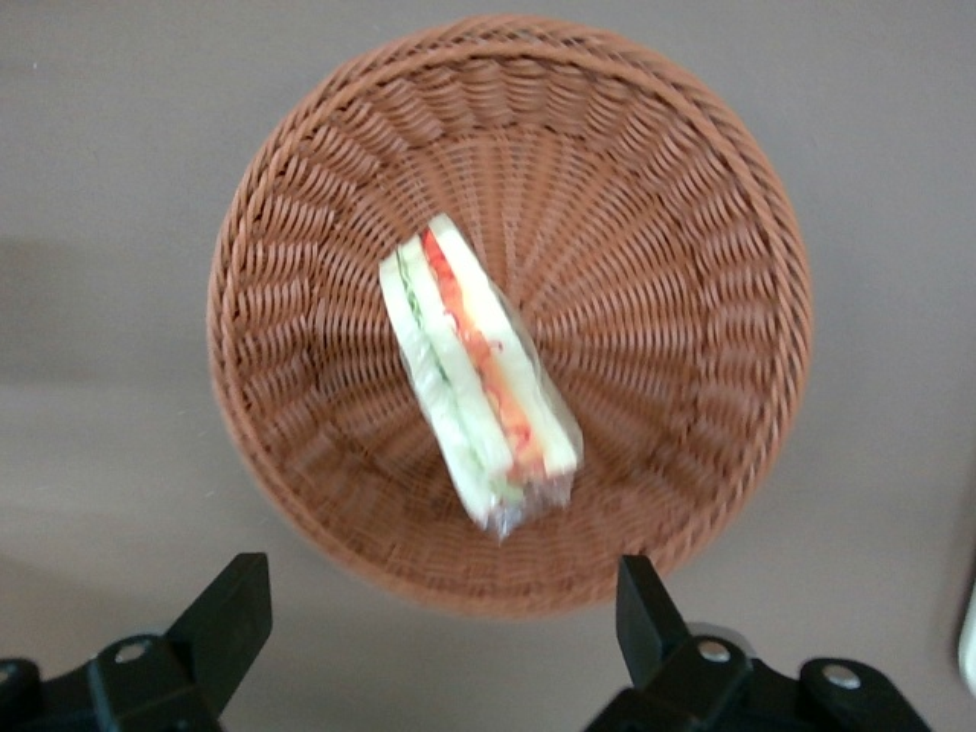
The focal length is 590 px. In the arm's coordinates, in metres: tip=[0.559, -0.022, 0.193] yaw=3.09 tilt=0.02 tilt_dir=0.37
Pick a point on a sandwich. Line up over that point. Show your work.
Sandwich: at (481, 382)
Where the gripper would land: (463, 478)
Offset right in the picture ≈ 0.006 m
Offset up in the picture ≈ 0.034 m
Picture right, in the arm's axes = (cos(yaw), sin(yaw)) = (cos(3.09), sin(3.09)) = (-0.999, 0.052)
Picture up, in the arm's axes = (-sin(yaw), cos(yaw)) = (-0.052, -0.999)
Move = offset right × picture right + offset up × picture up = 0.006 × (-0.999, 0.052) + 0.034 × (-0.052, -0.999) = (-0.008, -0.034) m
New position = tip + move = (0.559, -0.022) + (-0.008, -0.034) = (0.551, -0.056) m
Length of the move = √((-0.008)² + (-0.034)²) = 0.035 m
Lined up before the move (within 0.02 m)? 0.035 ≥ 0.02, so no
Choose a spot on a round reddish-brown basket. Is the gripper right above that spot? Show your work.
Round reddish-brown basket: at (305, 199)
Where the gripper would land: (463, 478)
Offset right in the picture ≈ -0.082 m
Offset up in the picture ≈ 0.116 m
Picture right, in the arm's axes = (cos(yaw), sin(yaw)) = (cos(3.09), sin(3.09)) = (-0.999, 0.052)
Picture up, in the arm's axes = (-sin(yaw), cos(yaw)) = (-0.052, -0.999)
Move = offset right × picture right + offset up × picture up = -0.082 × (-0.999, 0.052) + 0.116 × (-0.052, -0.999) = (0.076, -0.120) m
New position = tip + move = (0.559, -0.022) + (0.076, -0.120) = (0.635, -0.142) m
Length of the move = √(0.076² + (-0.120)²) = 0.142 m
Lined up (within 0.02 m)? 0.142 ≥ 0.02, so no
